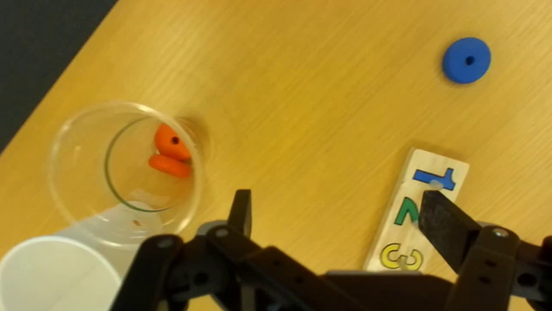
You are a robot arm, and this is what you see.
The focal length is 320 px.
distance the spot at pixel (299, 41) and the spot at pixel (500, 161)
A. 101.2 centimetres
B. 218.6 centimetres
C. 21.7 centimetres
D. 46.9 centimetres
C.
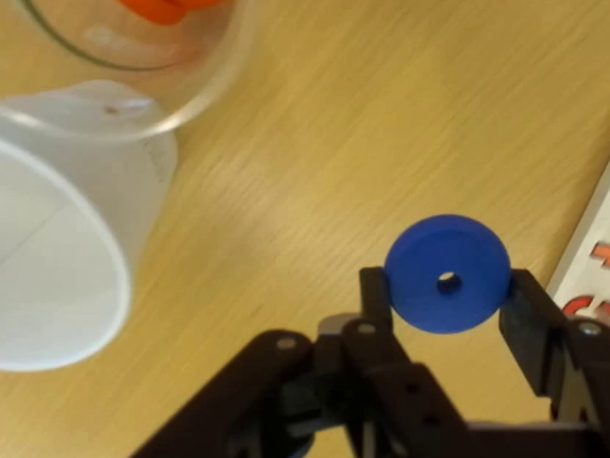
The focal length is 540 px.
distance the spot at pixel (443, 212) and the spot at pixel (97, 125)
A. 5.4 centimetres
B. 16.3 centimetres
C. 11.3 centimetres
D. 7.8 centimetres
B.
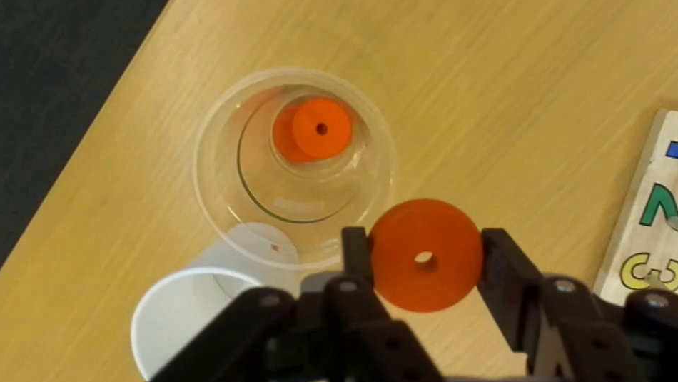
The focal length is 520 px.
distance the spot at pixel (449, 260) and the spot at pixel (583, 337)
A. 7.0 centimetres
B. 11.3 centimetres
A.
